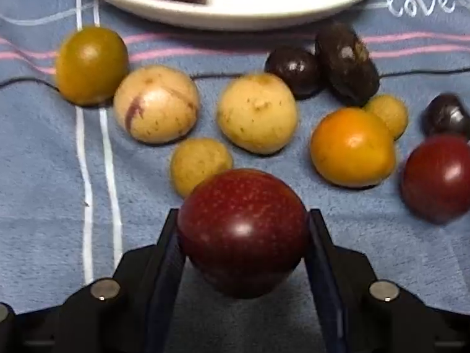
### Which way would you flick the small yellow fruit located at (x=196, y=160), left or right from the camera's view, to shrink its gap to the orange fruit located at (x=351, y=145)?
right

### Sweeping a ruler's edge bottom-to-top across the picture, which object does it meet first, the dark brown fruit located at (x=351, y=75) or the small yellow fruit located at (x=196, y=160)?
the small yellow fruit

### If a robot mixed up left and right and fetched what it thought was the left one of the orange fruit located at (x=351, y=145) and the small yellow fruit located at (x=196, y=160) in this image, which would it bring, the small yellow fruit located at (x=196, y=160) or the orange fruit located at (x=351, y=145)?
the orange fruit

